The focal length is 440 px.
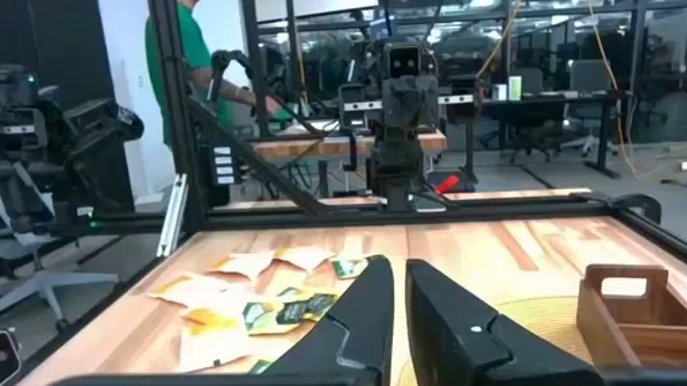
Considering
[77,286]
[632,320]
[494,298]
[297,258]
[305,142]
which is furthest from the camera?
[77,286]

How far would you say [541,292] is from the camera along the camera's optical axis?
1.618ft

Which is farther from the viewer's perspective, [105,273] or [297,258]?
[105,273]

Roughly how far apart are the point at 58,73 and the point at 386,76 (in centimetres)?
284.5

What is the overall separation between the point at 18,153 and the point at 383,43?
0.603m

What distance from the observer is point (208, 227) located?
0.814 m

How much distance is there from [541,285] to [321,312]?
0.265 metres

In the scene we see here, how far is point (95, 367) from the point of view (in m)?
0.414

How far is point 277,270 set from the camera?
0.604m

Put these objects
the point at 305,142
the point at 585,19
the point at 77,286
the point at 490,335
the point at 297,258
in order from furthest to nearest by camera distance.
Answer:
the point at 585,19 → the point at 77,286 → the point at 305,142 → the point at 297,258 → the point at 490,335

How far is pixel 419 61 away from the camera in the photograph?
587 mm

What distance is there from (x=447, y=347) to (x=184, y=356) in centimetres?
40.7

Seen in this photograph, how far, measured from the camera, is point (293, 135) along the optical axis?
2.033 meters

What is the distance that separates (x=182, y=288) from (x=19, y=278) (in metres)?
2.207

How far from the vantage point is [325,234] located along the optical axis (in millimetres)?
742

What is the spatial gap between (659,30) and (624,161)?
120.2 centimetres

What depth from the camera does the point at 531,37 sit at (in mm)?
4039

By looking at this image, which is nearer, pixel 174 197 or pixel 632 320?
pixel 632 320

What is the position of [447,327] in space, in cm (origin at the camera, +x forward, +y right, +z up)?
(7.1, 1.7, -2.2)

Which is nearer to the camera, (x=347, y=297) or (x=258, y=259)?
(x=347, y=297)

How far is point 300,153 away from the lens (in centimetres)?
180.0

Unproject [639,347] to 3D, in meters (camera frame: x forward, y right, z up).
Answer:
(0.333, 0.237, -0.124)

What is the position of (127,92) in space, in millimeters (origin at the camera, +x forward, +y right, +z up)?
(3446, -1648, 768)
